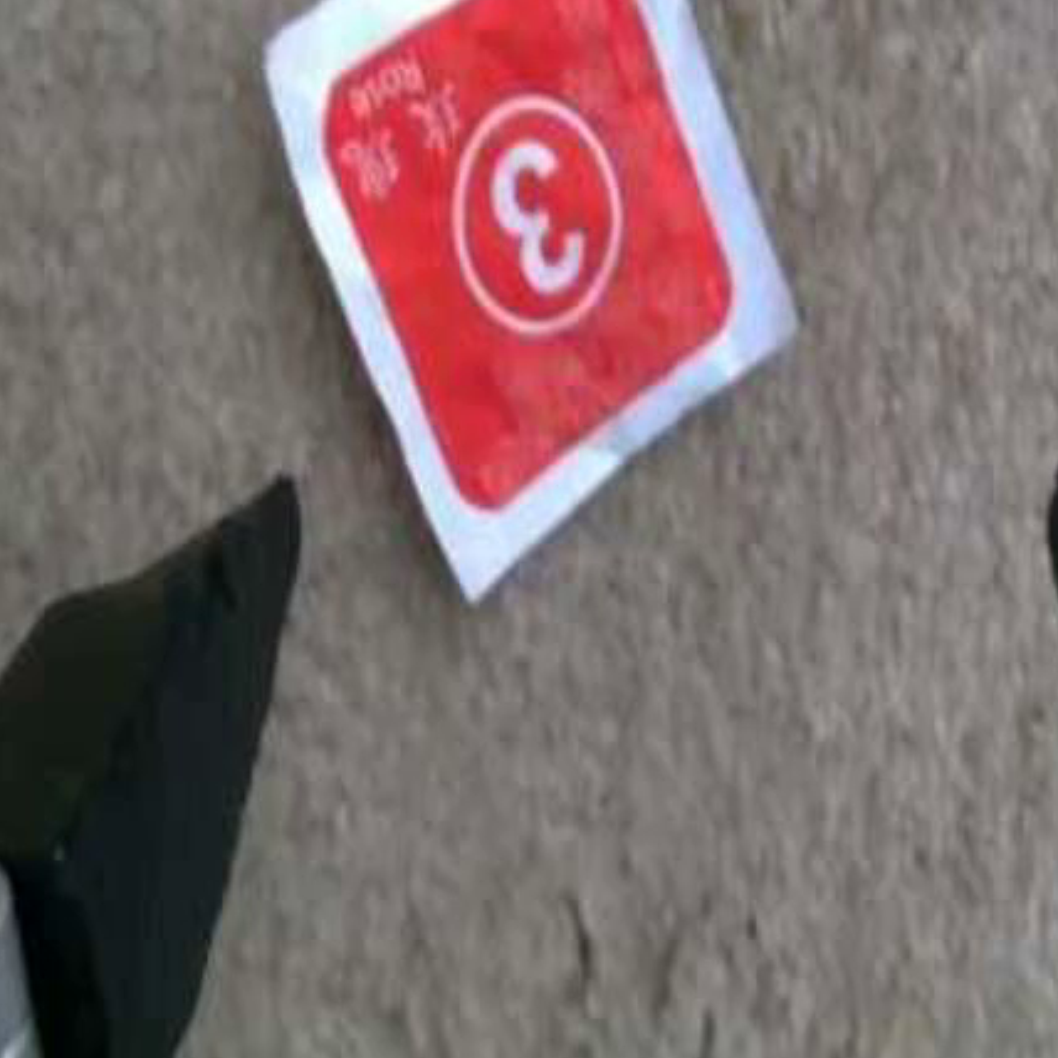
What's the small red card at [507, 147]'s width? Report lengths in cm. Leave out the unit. 4.4
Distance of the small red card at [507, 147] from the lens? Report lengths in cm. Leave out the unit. 15.3
